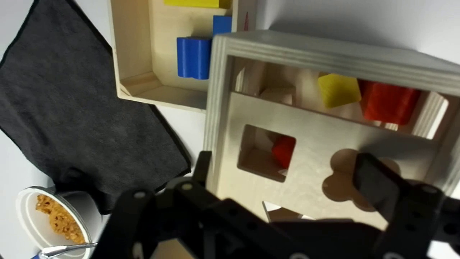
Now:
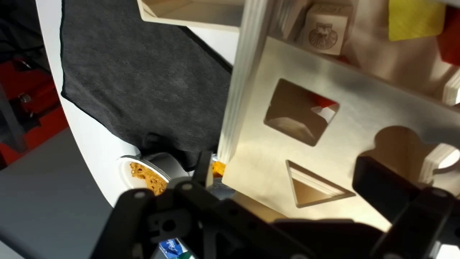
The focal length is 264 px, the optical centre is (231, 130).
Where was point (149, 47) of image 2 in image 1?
[100, 92]
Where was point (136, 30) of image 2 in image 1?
[92, 75]
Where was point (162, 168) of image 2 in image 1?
[76, 207]
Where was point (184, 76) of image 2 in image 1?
[127, 126]
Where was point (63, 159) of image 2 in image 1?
out of view
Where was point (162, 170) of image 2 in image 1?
[75, 209]
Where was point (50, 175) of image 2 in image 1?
out of view
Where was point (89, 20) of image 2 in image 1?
[46, 51]
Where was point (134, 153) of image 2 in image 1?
[46, 185]
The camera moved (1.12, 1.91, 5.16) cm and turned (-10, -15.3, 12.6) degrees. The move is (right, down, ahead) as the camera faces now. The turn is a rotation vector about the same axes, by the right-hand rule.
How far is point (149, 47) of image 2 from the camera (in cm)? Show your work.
Match in image 1: (100, 92)
Lens distortion: small
Corrected for the turn = (100, 92) rotated by (10, 15.3, -12.6) degrees = (167, 70)
Parallax in y = 70 − 47 = 23 px
Pixels from centre = 70 − 130 = -60 px
Depth = (focal length × move down − pixels from centre × move ahead) ÷ parallax = (264 × 1.91 − (-60) × 5.16) ÷ 23 = (504.24 − (-309.6)) ÷ 23 = 813.84 ÷ 23 = 35.4 cm
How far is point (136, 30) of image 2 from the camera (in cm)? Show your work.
Match in image 1: (92, 75)
Lens distortion: small
Corrected for the turn = (92, 75) rotated by (10, 15.3, -12.6) degrees = (156, 56)
Parallax in y = 56 − 30 = 26 px
Pixels from centre = 56 − 130 = -74 px
Depth = (focal length × move down − pixels from centre × move ahead) ÷ parallax = (264 × 1.91 − (-74) × 5.16) ÷ 26 = (504.24 − (-381.84)) ÷ 26 = 886.08 ÷ 26 = 34.1 cm
